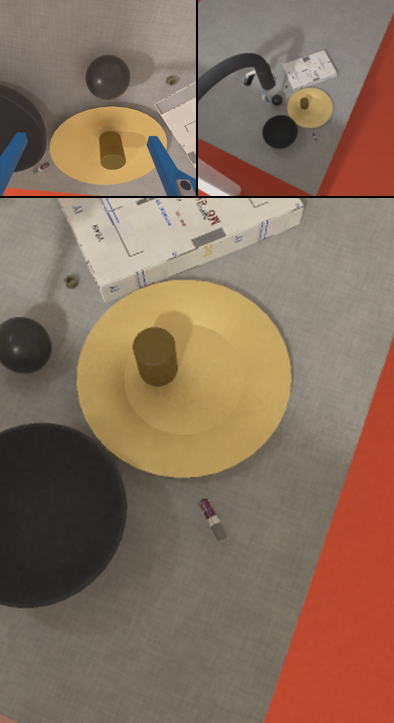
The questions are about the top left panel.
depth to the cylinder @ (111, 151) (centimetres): 24.6
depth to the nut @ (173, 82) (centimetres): 23.7
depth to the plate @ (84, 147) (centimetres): 30.5
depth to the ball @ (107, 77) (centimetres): 17.3
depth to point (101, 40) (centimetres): 20.3
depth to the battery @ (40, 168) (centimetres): 32.7
